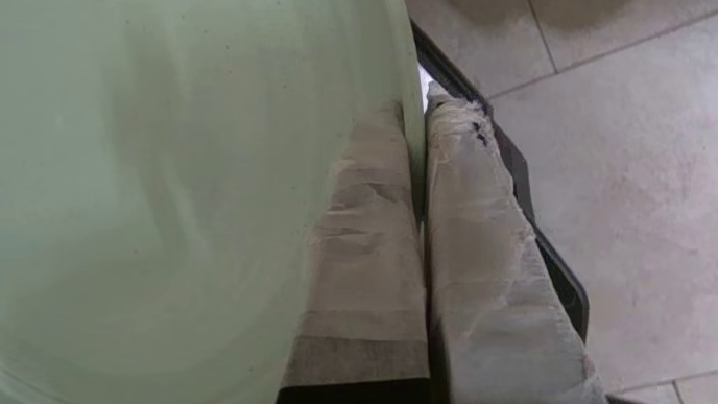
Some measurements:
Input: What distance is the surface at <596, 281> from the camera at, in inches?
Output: 26.9 inches
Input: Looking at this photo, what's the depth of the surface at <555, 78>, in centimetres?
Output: 66.1 centimetres
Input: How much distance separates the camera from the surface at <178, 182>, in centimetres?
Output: 19.1 centimetres
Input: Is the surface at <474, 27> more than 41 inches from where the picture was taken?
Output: no
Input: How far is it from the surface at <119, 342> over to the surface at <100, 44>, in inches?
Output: 3.5 inches
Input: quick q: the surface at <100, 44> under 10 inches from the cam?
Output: yes
